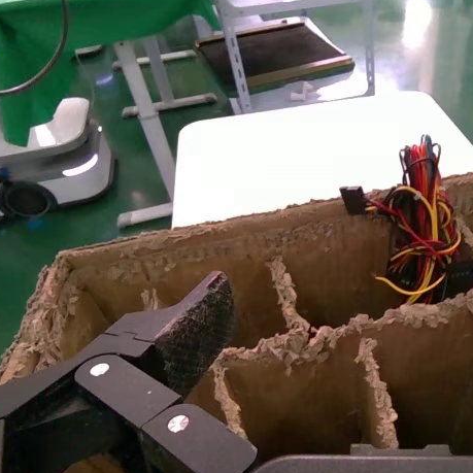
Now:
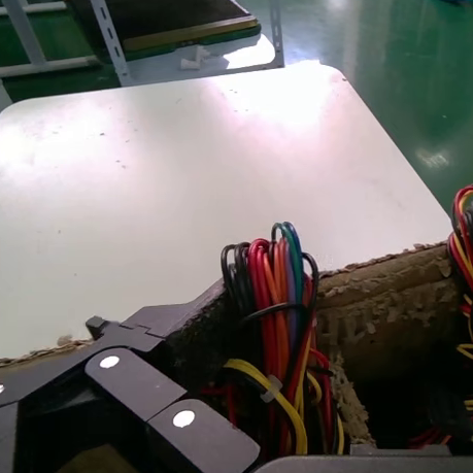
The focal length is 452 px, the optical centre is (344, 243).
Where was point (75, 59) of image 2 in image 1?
[196, 96]
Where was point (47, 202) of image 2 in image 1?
[220, 190]
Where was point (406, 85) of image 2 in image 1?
out of view
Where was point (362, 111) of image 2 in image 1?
[449, 127]
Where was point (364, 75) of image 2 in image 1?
[444, 105]
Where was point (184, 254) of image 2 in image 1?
hidden
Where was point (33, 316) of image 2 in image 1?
hidden
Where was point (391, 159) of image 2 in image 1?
out of view
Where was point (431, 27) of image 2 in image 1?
out of view
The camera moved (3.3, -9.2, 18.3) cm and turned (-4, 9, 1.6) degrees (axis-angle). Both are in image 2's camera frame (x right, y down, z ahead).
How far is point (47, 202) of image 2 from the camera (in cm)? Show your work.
In image 1: (220, 190)
Lens distortion: small
Without the rotation = (220, 190) rotated by (4, -9, -1.6) degrees = (136, 158)
Disparity in x = 136 − 47 = 89 px
Pixels from centre = 136 − 344 = -208 px
Depth = (focal length × move right − pixels from centre × move ahead) / disparity = (452 × 3.3 − (-208) × 18.3) / 89 = (1491.6 − (-3806.4)) / 89 = 5298 / 89 = 59.5 cm
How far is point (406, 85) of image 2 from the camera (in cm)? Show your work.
In image 1: out of view, so can't triangulate
Depth ≈ 222.2 cm
